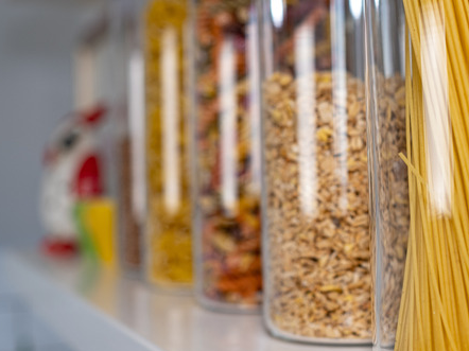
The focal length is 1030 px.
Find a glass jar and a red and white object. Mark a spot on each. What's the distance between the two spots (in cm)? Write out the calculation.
Glass jar: at (127, 126), depth ≈ 90.2 cm
Red and white object: at (70, 177), depth ≈ 112.8 cm
Offset across the image ≈ 12.0 cm
Depth offset = 112.8 − 90.2 = 22.6 cm
Distance = √(offset across the image² + depth offset²) = √(12.0² + 22.6²) = 25.6 cm
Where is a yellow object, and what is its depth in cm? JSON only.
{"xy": [101, 227], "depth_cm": 100.5}
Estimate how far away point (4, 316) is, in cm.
137.9
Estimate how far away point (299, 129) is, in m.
0.605
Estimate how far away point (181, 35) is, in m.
0.785
